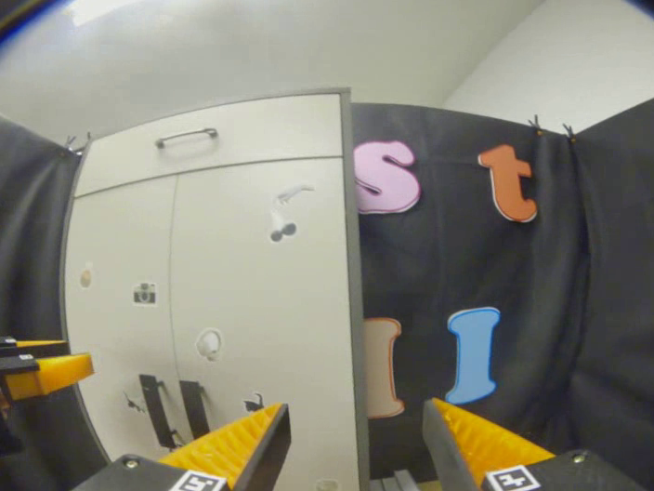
* **nearer item, pixel <529, 316> vs pixel <289, 165>:** pixel <289, 165>
* **camera-nearest of pixel <255, 149> and pixel <477, 266>:** pixel <255, 149>
* **viewer distance to pixel <483, 251> (metres):** 0.682
* **Euclidean pixel <483, 251>–pixel <178, 403> (metres):** 0.747
* **lens-to-pixel <342, 113> distance (metres):** 0.452
* **range to pixel <178, 403> (metres):** 0.352
